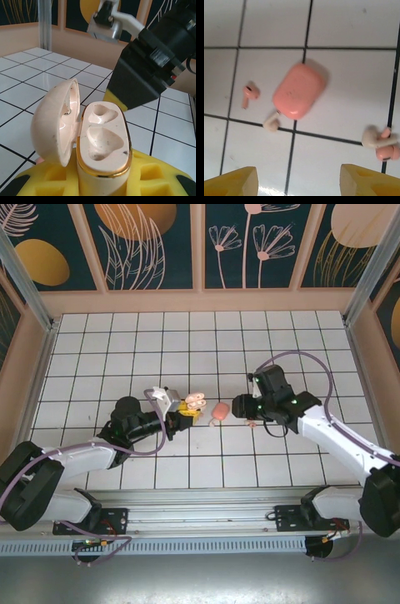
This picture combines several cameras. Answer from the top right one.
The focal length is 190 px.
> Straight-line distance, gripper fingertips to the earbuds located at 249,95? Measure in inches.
Around 7 in, I'd say.
